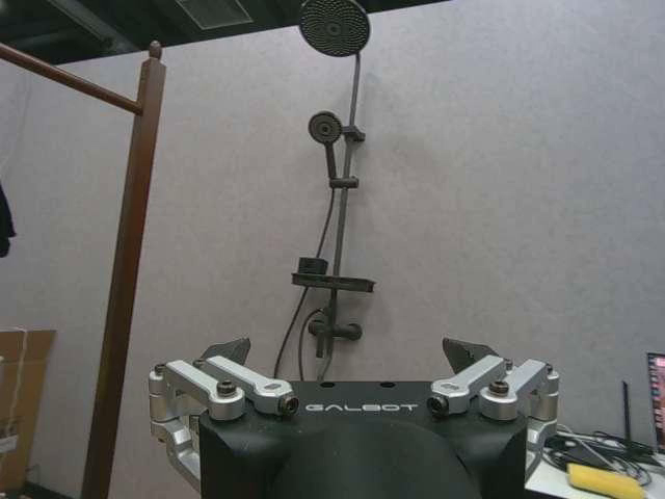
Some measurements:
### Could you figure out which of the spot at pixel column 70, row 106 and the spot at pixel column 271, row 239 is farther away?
Probably the spot at pixel column 70, row 106.

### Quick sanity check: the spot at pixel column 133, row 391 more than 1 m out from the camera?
yes

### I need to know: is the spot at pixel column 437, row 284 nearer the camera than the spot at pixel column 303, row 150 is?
yes

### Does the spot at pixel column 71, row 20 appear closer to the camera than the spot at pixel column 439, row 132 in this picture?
no

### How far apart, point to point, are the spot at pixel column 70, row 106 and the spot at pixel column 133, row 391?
roughly 1.58 m

